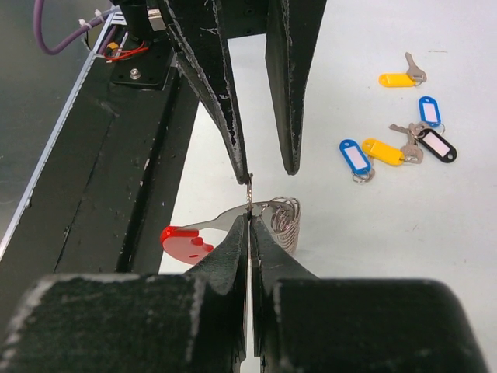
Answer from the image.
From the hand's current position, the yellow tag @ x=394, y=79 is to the right.
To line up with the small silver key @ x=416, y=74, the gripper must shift right.
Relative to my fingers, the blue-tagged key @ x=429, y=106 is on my right.
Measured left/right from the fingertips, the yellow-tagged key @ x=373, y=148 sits 14.1 cm to the right.
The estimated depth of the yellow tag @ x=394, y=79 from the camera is 39.0 cm.
